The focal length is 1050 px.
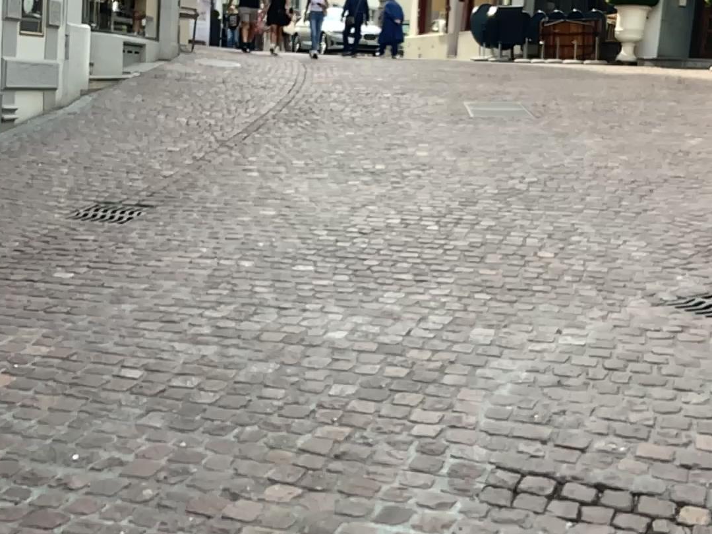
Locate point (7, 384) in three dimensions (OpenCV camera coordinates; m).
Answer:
(-1.20, 0.40, 3.74)

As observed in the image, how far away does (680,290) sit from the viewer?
475 cm

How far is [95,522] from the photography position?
2753 mm

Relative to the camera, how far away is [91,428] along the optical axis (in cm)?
334

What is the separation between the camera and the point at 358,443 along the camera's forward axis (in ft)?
10.4

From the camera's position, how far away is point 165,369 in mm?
3832

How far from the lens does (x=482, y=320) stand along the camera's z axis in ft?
14.2

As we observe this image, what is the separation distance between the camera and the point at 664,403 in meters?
3.44

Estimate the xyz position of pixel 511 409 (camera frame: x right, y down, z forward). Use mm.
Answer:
(502, 457, 3401)

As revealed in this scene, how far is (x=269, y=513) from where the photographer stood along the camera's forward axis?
109 inches

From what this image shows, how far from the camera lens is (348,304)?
4569mm
